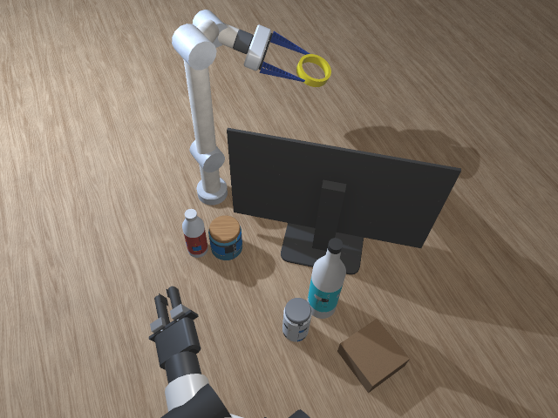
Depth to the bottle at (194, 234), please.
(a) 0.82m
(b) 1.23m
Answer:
b
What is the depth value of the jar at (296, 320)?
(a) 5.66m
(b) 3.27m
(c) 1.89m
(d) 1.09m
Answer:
d
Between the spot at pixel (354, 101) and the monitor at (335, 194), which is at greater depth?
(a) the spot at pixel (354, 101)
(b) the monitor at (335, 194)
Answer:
a
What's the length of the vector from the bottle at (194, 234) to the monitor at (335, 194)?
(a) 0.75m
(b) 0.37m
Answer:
b
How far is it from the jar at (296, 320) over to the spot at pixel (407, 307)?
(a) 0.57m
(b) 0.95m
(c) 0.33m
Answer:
c
